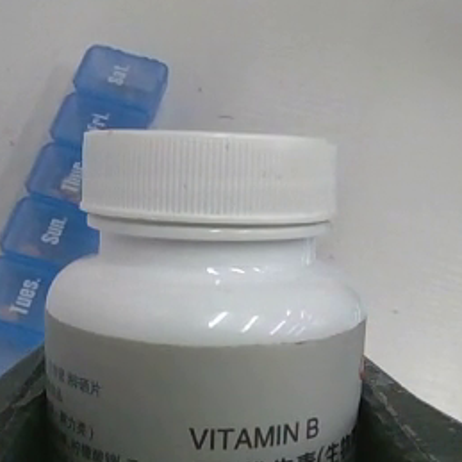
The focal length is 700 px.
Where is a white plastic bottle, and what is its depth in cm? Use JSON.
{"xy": [207, 345], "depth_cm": 8.8}
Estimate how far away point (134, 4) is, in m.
0.36
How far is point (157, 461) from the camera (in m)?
0.09
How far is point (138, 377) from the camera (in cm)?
9.0
